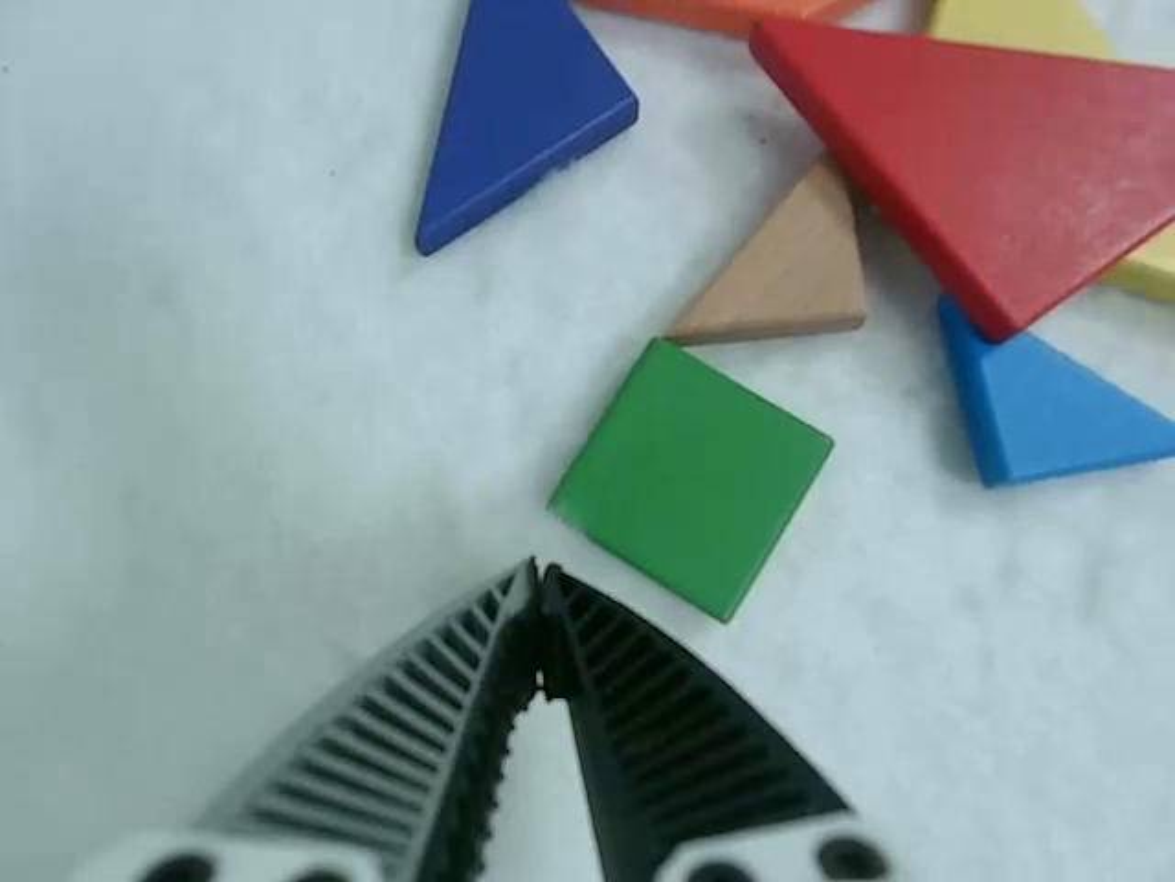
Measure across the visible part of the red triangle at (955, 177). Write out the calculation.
Actual size ≈ 3.7 cm
Edge pixels: (942, 283), (973, 47)
Apparent size = √((973 − 942)² + (283 − 47)²) = 238 px
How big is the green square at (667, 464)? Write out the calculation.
Actual size ≈ 3.3 cm
Edge pixels: (598, 423), (781, 532)
Apparent size = √((781 − 598)² + (532 − 423)²) = 213 px
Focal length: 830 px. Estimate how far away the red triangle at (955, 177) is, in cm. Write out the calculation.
Distance = focal length × actual size / apparent size = 830 × 3.7 / 238 = 12.9 cm
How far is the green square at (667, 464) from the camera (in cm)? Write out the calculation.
Distance = focal length × actual size / apparent size = 830 × 3.3 / 213 = 12.9 cm
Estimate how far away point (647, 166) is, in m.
0.14
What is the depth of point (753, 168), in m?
0.14
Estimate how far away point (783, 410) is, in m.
0.13
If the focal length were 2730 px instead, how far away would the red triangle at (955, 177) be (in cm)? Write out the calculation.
Distance = focal length × actual size / apparent size = 2730 × 3.7 / 238 = 42.4 cm
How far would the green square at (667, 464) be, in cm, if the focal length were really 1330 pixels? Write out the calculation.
Distance = focal length × actual size / apparent size = 1330 × 3.3 / 213 = 20.6 cm
